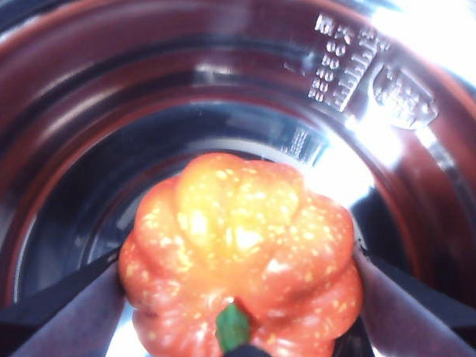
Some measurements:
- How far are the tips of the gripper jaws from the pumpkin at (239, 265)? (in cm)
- about 3.7 centimetres
